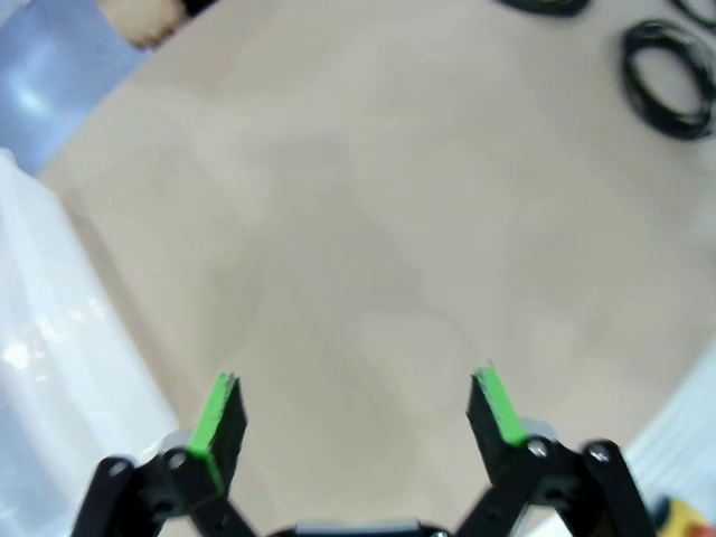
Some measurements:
(1) In this picture, how far from the camera is the white box at <45, 337>? A rough figure will do.
Solution: Approximately 202 millimeters.
(2) In this picture, how far from the camera is the spot at <134, 199>? A rough figure will do.
Solution: Approximately 334 millimeters.
(3) In this picture, how far from the camera is the spot at <414, 244>? A rough figure will do.
Solution: Approximately 309 millimeters.
(4) In this picture, how far from the camera is the spot at <302, 142>? A rough figure will do.
Solution: Approximately 325 millimeters.
(5) In this picture, how far from the camera is the spot at <623, 197>? A rough figure will do.
Solution: Approximately 298 millimeters.
